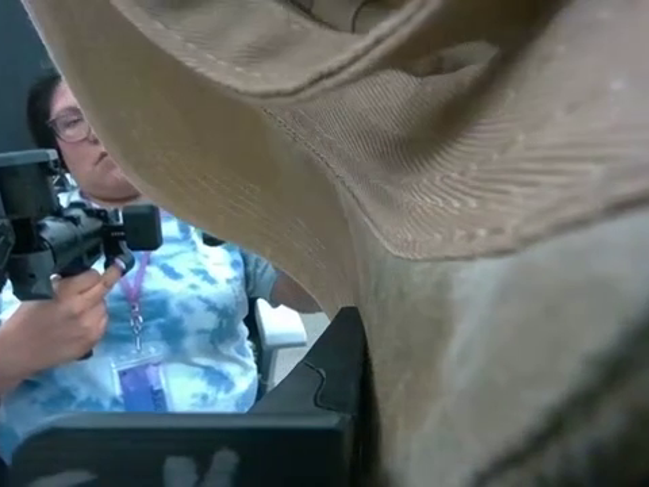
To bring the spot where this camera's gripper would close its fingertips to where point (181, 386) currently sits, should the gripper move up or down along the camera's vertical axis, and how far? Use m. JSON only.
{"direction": "down", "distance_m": 0.203}

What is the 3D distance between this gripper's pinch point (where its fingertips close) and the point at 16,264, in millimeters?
480

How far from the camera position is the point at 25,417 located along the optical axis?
65.9cm

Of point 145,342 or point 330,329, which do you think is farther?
point 145,342

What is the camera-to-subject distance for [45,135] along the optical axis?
72.4cm

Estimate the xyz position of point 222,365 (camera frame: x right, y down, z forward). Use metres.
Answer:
(-0.168, 0.201, 0.719)

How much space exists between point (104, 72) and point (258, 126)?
0.045 metres

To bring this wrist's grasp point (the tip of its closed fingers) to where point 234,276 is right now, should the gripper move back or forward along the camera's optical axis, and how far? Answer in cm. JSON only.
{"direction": "forward", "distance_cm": 61.5}

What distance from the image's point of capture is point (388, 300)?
8.2cm

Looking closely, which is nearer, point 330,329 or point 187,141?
point 330,329

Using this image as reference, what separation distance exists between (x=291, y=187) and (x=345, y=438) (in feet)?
0.279

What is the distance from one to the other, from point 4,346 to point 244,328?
338 millimetres

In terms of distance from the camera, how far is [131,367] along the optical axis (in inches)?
25.78

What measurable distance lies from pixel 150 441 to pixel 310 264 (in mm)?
84

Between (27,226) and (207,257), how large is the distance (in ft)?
0.960

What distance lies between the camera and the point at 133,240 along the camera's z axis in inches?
22.53

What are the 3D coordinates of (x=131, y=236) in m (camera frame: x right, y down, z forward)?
(-0.251, -0.009, 0.571)

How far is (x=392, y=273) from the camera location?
8.2 centimetres

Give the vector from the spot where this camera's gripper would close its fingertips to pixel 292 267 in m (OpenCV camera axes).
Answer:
(-0.020, -0.013, 0.013)

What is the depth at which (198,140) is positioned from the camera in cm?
12.0

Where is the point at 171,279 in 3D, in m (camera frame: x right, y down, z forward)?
(-0.242, 0.057, 0.691)

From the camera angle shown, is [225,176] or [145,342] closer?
[225,176]

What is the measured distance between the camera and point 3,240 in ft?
1.423

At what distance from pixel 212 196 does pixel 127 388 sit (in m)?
0.626

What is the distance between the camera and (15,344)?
0.536 meters

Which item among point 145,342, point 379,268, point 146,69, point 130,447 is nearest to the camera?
point 130,447

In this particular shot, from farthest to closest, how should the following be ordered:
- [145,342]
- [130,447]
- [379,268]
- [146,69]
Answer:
1. [145,342]
2. [146,69]
3. [379,268]
4. [130,447]
